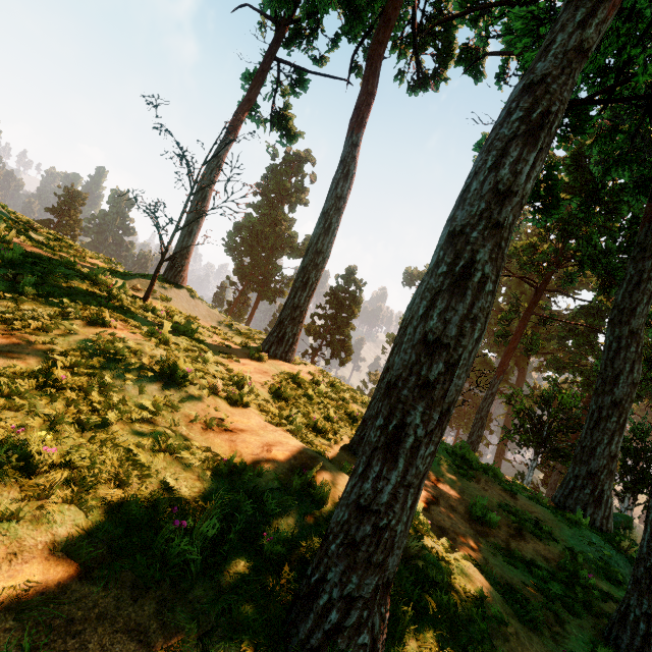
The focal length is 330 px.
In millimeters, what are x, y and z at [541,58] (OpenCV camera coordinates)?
(1896, -2354, 2869)

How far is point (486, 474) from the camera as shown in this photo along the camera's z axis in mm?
10750

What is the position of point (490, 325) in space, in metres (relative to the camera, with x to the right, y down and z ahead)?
(29.63, -0.09, 58.72)

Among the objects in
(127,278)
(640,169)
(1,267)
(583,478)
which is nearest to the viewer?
(1,267)

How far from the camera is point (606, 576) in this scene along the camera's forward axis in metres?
7.69

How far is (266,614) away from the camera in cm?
279

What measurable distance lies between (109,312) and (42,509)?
541 cm

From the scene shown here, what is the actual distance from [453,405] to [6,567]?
356 cm

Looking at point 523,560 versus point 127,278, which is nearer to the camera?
point 523,560

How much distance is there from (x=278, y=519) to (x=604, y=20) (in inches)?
227

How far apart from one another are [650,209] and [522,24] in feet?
35.2

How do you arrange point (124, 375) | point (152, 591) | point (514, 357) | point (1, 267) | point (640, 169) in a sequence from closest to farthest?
1. point (152, 591)
2. point (124, 375)
3. point (1, 267)
4. point (640, 169)
5. point (514, 357)

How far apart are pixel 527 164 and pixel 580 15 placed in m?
1.41

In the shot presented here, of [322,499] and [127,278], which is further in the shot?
[127,278]

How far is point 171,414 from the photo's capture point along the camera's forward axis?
196 inches

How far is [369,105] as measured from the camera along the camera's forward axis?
14.4 m

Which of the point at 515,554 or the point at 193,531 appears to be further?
the point at 515,554

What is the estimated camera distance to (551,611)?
4984 mm

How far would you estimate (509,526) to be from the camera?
8133 millimetres

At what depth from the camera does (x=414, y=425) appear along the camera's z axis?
259 cm

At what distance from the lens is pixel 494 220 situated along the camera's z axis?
2.71m

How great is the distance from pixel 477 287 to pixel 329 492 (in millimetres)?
3185

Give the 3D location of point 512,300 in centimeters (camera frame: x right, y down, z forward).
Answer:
(3175, -441, 5538)
